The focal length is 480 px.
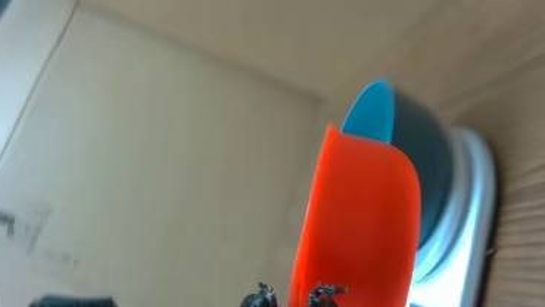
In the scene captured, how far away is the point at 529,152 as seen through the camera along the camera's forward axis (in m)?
0.347

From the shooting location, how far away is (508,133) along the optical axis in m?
0.380

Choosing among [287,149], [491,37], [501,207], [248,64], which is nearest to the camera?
[501,207]

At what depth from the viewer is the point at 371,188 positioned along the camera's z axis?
12.0 centimetres

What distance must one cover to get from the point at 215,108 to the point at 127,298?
1.643 ft

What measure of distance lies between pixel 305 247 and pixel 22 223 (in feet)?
3.871

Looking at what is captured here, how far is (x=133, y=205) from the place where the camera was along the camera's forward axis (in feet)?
3.847

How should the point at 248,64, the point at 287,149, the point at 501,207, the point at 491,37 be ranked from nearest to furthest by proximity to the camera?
the point at 501,207 < the point at 491,37 < the point at 248,64 < the point at 287,149

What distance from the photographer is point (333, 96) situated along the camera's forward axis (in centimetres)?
109.1

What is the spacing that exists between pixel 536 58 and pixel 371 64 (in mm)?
499

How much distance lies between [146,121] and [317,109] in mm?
421

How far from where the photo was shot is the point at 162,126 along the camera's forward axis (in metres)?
1.181

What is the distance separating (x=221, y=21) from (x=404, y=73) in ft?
1.375

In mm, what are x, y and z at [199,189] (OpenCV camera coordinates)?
(-177, 88, 1195)

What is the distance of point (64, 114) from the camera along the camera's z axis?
1.149m

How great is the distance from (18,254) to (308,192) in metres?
0.684

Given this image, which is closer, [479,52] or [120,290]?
[479,52]

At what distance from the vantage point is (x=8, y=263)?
3.707ft

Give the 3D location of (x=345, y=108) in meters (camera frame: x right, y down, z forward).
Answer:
(0.145, -0.089, 0.940)

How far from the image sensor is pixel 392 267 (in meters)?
0.116

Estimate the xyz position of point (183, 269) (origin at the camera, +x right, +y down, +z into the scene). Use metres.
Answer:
(-0.215, 0.282, 1.189)

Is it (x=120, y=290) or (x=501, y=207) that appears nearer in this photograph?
(x=501, y=207)

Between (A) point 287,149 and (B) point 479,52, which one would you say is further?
(A) point 287,149
